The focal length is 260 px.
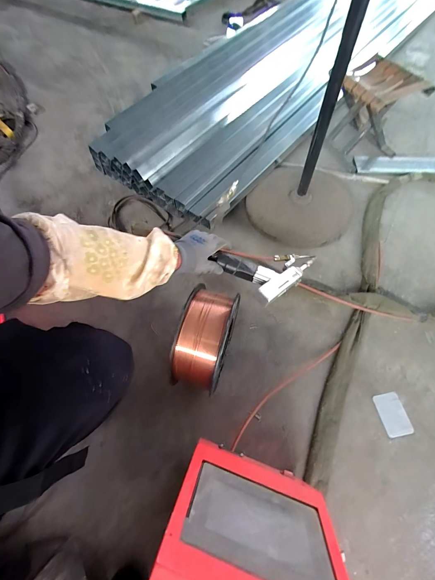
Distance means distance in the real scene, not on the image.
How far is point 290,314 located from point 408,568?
23.51 inches

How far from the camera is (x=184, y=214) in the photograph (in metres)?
1.01

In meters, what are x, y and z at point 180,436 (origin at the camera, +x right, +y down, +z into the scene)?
(-0.098, 0.382, 0.695)

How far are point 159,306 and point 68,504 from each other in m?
0.54

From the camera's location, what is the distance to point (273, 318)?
32.52 inches

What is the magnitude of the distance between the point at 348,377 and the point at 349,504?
0.922 feet

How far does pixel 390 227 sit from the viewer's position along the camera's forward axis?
0.96 meters

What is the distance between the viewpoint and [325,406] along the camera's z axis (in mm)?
692

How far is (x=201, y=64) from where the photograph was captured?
4.304 ft

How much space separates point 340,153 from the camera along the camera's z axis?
1117 mm

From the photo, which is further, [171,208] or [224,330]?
[171,208]

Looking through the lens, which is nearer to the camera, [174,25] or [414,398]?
[414,398]

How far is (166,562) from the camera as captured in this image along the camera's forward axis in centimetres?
31.2

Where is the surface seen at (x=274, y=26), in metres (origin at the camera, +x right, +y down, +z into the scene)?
(0.331, -1.537, 1.468)

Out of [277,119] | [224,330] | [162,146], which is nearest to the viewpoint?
[224,330]

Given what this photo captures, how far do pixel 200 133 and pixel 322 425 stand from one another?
1141 millimetres

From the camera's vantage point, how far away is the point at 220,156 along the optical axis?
1.05 metres

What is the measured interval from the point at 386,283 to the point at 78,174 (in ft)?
4.56

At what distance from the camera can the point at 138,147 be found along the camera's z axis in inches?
41.48

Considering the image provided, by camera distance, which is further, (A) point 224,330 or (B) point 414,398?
(B) point 414,398

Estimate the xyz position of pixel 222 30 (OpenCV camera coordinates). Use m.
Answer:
(0.035, -1.819, 1.770)

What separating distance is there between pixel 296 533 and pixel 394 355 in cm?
56.4

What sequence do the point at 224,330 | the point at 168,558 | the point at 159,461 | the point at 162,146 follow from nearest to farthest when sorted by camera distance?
the point at 168,558 → the point at 224,330 → the point at 159,461 → the point at 162,146
